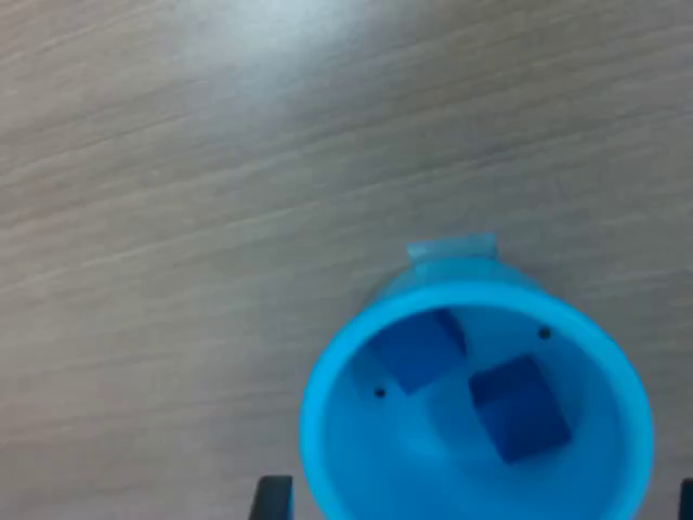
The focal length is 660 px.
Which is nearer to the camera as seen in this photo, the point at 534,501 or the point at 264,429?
the point at 534,501

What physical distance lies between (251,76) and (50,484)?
0.20m

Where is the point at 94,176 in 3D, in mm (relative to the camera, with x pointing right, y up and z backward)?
(-99, 34, -264)

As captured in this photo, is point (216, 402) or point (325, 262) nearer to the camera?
point (325, 262)

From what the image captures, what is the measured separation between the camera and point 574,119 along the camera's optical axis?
0.23 metres

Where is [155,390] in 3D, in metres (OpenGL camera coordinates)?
(-0.081, -0.055, -0.284)

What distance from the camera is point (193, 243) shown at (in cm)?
26.5

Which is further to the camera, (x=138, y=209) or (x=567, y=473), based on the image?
(x=138, y=209)

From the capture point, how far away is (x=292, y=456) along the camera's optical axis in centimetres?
28.3

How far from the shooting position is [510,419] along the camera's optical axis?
23.1 cm

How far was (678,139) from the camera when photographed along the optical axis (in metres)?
0.23

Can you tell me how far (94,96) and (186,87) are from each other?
0.121ft

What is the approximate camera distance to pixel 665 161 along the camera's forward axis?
234 mm

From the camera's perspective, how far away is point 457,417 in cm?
26.2

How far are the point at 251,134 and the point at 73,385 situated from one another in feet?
0.45

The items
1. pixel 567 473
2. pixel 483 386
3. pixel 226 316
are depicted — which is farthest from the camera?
pixel 226 316

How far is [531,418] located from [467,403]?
34 millimetres

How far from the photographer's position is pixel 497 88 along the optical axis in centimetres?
23.5

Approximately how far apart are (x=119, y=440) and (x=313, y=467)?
12.9 cm

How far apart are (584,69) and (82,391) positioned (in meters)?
0.24

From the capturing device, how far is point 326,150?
0.25m

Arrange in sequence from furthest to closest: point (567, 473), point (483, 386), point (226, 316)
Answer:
point (226, 316)
point (483, 386)
point (567, 473)

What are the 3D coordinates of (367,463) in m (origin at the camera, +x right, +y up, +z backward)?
(0.008, -0.071, -0.233)
